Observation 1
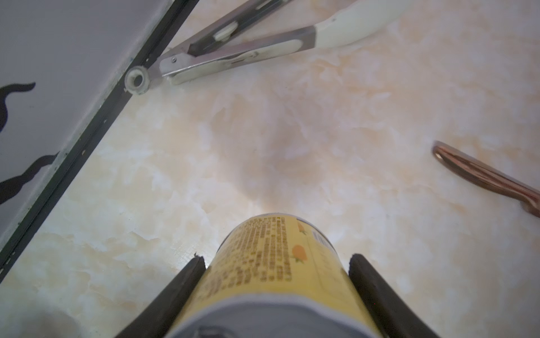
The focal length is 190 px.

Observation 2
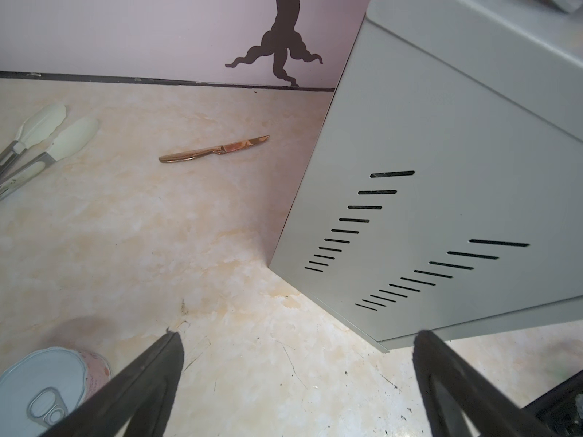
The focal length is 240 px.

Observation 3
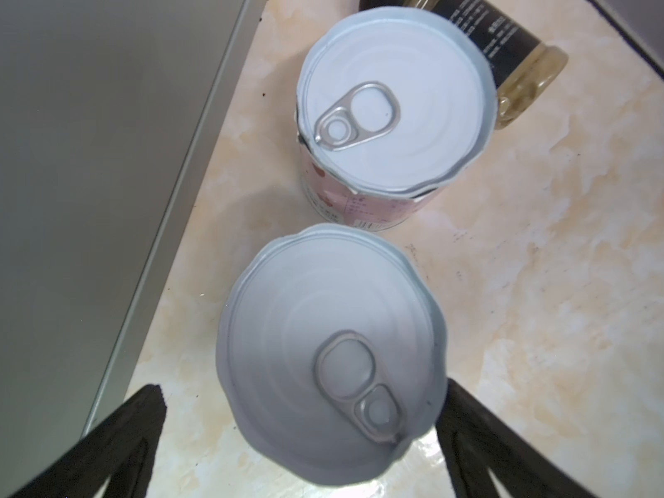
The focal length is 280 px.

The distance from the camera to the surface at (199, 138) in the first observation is 17.9 cm.
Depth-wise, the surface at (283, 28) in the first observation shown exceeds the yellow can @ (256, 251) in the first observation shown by 11.1 cm.
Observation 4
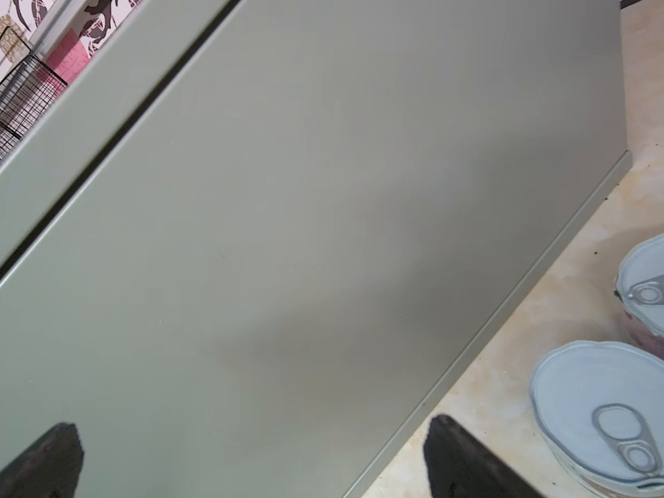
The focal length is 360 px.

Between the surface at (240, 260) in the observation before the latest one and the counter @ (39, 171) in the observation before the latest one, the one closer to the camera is the counter @ (39, 171) in the observation before the latest one.
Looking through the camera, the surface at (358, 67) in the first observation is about 18.2 cm away.
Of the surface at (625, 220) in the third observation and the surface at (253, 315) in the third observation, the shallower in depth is the surface at (253, 315) in the third observation.
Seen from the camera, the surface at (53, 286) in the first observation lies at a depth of 17.5 cm.
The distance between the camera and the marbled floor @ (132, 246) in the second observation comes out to 36.0 cm.
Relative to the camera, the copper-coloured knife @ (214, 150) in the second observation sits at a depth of 46.8 cm.
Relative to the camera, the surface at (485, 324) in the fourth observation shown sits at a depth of 34.6 cm.
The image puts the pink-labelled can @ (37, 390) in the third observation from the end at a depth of 23.0 cm.
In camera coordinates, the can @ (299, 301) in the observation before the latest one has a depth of 9.5 cm.
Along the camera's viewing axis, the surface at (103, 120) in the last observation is 11.2 cm out.
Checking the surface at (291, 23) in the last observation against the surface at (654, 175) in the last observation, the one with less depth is the surface at (291, 23) in the last observation.
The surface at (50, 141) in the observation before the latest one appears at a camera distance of 7.0 cm.
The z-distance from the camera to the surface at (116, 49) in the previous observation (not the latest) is 8.2 cm.
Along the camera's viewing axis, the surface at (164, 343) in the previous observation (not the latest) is 14.5 cm out.
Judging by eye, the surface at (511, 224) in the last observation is 30.8 cm from the camera.
